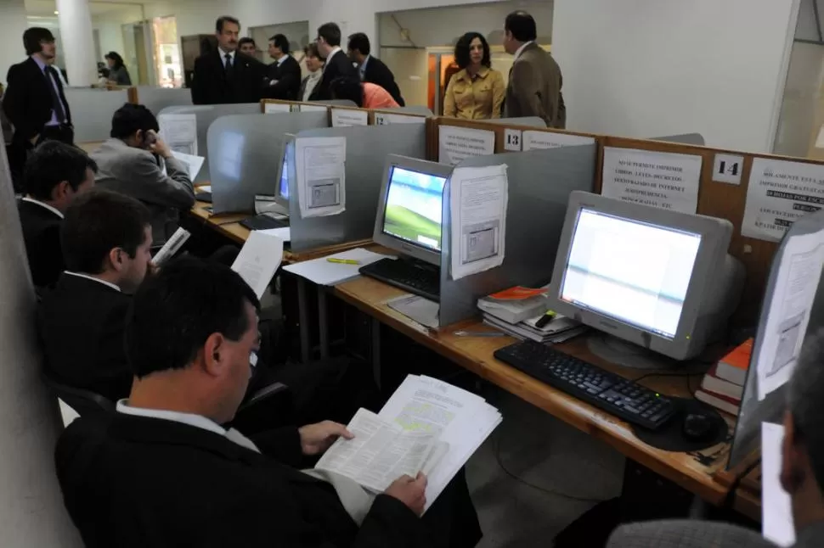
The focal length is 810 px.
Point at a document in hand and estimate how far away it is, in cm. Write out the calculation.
Location: (414, 436)
Opposite edges: (320, 468), (495, 409)
Span in pixels = √((495 - 320)² + (468 - 409)²) = 185 px
Real span ≈ 39.7 cm
Distance from the camera = focal length · real span / span in pixels = 810 · 39.7 / 185 = 173.8 cm
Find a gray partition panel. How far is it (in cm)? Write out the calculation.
Location: (522, 223)
Opposite edges: (447, 325), (583, 145)
Span in pixels = √((583 - 447)² + (325 - 145)²) = 226 px
Real span ≈ 63.6 cm
Distance from the camera = focal length · real span / span in pixels = 810 · 63.6 / 226 = 227.9 cm
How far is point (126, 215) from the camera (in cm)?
204.6
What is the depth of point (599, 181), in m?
2.34
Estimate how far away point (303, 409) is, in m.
2.24
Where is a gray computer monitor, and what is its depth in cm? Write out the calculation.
Location: (646, 274)
Opposite edges: (559, 243), (736, 306)
Span in pixels = √((736 - 559)² + (306 - 243)²) = 188 px
Real span ≈ 44.6 cm
Distance from the camera = focal length · real span / span in pixels = 810 · 44.6 / 188 = 192.2 cm
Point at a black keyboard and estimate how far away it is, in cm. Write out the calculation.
Location: (589, 383)
Opposite edges: (498, 349), (669, 417)
Span in pixels = √((669 - 498)² + (417 - 349)²) = 184 px
Real span ≈ 41.7 cm
Distance from the camera = focal length · real span / span in pixels = 810 · 41.7 / 184 = 183.6 cm
